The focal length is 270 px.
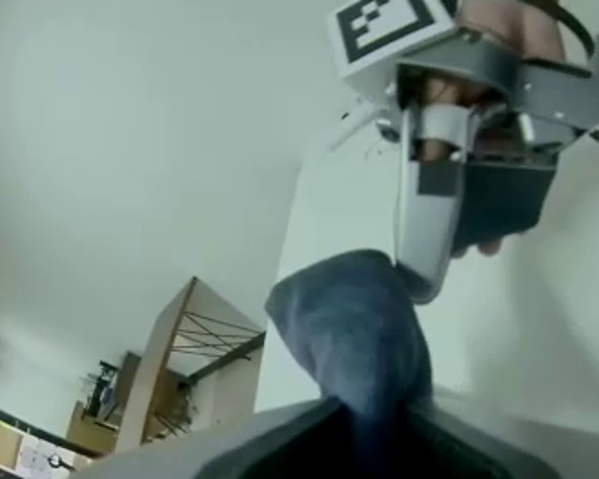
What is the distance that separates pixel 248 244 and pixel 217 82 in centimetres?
74.8

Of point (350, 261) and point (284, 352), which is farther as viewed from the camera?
point (284, 352)

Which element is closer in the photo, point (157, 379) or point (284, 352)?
point (284, 352)

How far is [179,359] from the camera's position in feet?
7.764

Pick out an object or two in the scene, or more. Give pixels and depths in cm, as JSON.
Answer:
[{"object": "bunched dark blue cloth", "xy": [346, 330], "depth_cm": 10.3}]

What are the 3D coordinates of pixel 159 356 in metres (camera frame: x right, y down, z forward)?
(-0.728, 0.567, 1.293)

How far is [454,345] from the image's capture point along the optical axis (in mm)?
234

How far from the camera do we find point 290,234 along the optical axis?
2.433 feet

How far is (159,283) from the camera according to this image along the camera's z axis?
65.29 inches

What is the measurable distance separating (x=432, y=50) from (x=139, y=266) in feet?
5.913

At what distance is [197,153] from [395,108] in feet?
3.695

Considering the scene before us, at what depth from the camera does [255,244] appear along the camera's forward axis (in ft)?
4.593

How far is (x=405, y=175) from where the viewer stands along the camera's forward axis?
135 mm

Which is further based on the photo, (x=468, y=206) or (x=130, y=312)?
(x=130, y=312)

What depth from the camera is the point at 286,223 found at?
4.250 feet

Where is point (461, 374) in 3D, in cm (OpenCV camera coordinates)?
(15.0, 12.8, 21.1)

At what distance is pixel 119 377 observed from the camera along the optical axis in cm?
218.6
